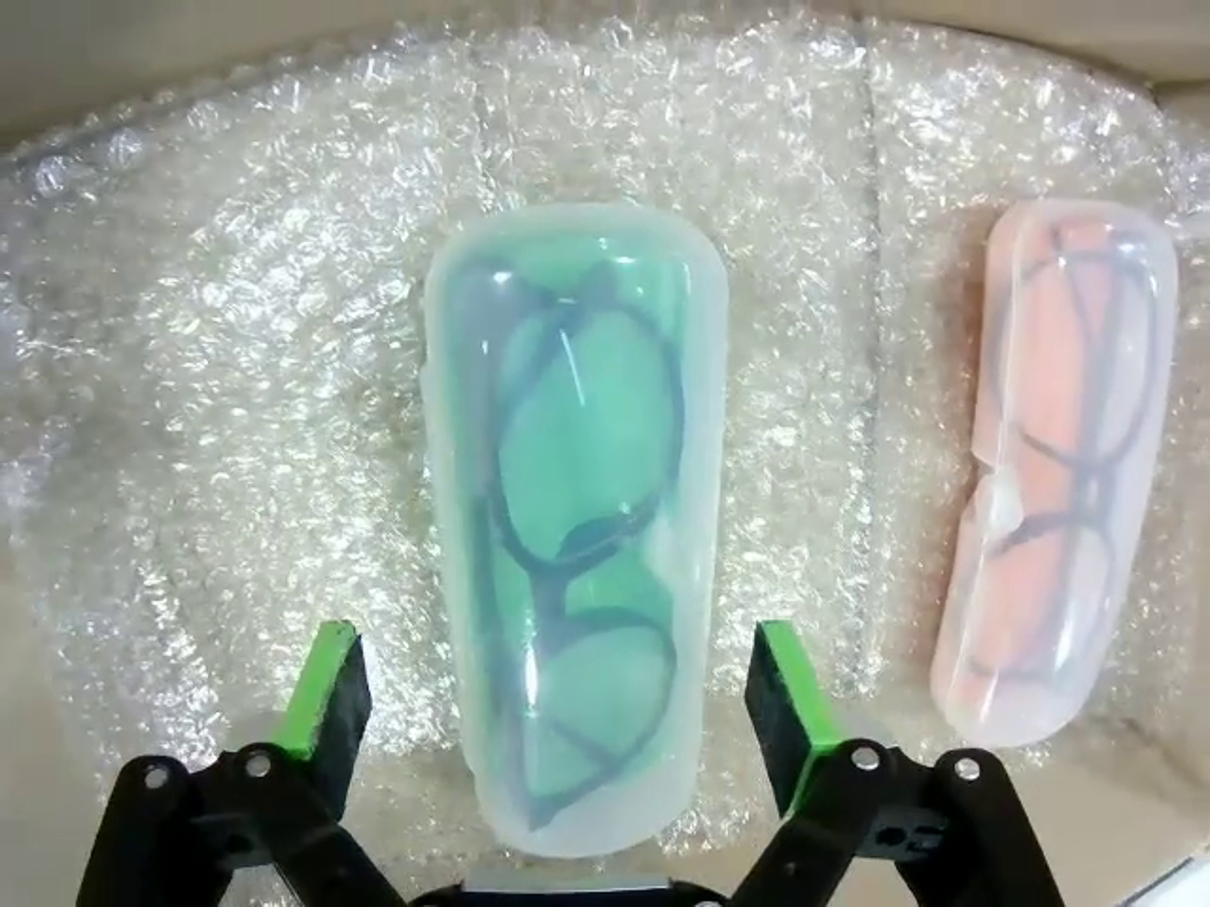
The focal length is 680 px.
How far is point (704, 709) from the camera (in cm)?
18.8
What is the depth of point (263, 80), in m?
0.121
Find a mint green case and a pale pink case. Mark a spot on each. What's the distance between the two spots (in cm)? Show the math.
Mint green case: pixel (566, 509), depth ≈ 14.0 cm
Pale pink case: pixel (1057, 475), depth ≈ 15.8 cm
Difference across the image ≈ 13.1 cm
Depth difference = 15.8 - 14.0 = 1.8 cm
Total distance = √(difference across the image² + depth difference²) = √(13.1² + 1.8²) = 13.2 cm
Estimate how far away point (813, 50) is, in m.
0.131
